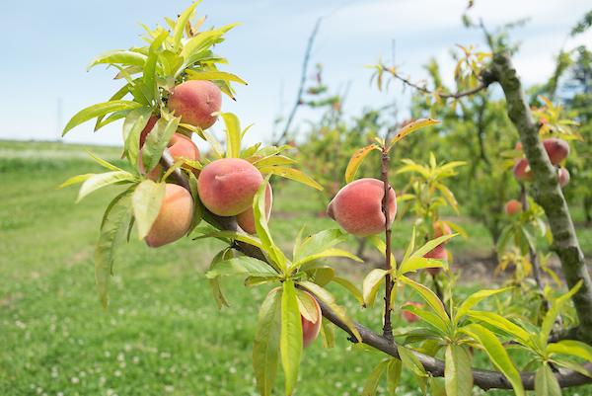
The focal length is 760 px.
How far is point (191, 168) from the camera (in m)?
0.725
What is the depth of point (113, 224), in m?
0.637
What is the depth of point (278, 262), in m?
0.689
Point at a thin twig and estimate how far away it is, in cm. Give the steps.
Position in the image: (387, 242)
Edge pixels: (387, 135), (391, 341)
Size in the image = √((391 - 387)² + (341 - 135)²) = 206 px
Physical size ≈ 19.6 cm
Distance from the camera = focal length · physical size / size in the image = 760 · 19.6 / 206 = 72.3 cm
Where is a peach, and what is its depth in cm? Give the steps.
Position in the image: (362, 207)
Edge pixels: (327, 213), (396, 199)
Size in the image = √((396 - 327)² + (213 - 199)²) = 70 px
Physical size ≈ 6.8 cm
Distance from the camera = focal length · physical size / size in the image = 760 · 6.8 / 70 = 73.8 cm
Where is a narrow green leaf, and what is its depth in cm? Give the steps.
Position in the image: (111, 241)
Edge pixels: (101, 302), (123, 192)
Size in the image = √((123 - 101)² + (302 - 192)²) = 112 px
Physical size ≈ 9.4 cm
Distance from the camera = focal length · physical size / size in the image = 760 · 9.4 / 112 = 63.8 cm
